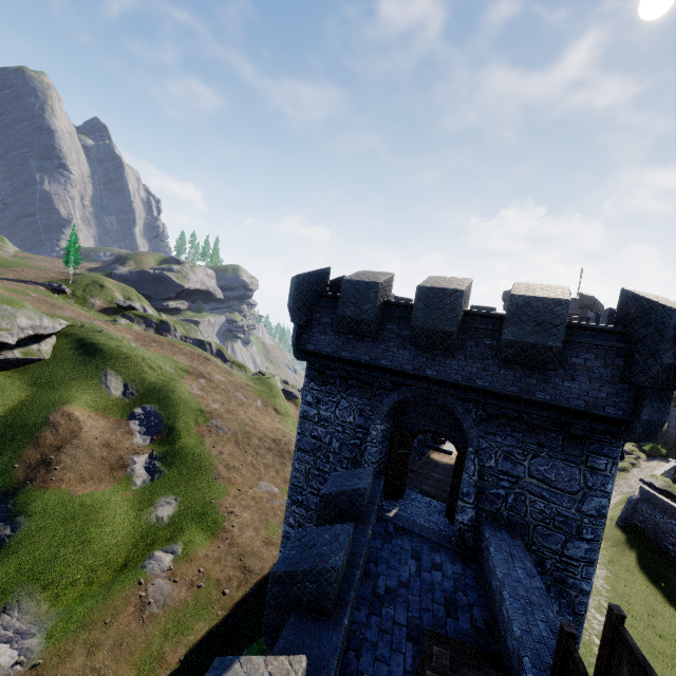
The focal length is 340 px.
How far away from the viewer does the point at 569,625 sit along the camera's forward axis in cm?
521

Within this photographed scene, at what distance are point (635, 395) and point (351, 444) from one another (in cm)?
814

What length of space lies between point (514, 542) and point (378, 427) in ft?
15.8

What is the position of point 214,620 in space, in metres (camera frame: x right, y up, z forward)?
(-6.33, -14.54, 17.39)

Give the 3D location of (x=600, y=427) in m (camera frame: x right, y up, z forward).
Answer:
(6.50, -2.21, 8.37)

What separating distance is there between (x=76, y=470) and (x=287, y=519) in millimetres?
24228

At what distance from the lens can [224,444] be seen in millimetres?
33625

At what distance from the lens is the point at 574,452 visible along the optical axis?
881cm

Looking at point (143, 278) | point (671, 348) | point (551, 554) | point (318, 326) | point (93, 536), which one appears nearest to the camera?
point (671, 348)

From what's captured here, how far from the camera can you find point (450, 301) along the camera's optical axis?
31.4 feet

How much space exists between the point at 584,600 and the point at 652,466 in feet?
160

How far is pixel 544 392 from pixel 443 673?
6.52 meters

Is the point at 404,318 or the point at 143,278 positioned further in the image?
the point at 143,278

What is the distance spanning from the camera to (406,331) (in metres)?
10.7

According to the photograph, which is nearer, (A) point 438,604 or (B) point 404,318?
(A) point 438,604

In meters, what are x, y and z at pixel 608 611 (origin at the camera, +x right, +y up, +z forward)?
(3.41, -3.44, 4.26)

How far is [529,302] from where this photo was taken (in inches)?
341

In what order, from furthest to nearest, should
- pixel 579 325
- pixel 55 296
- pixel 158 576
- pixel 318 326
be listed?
pixel 55 296 → pixel 158 576 → pixel 318 326 → pixel 579 325

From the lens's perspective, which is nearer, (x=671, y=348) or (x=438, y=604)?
(x=671, y=348)

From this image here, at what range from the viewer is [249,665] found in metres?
4.30

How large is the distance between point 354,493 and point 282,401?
38.7 metres

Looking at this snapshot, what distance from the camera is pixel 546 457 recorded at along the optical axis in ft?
30.4

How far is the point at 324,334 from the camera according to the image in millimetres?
12188
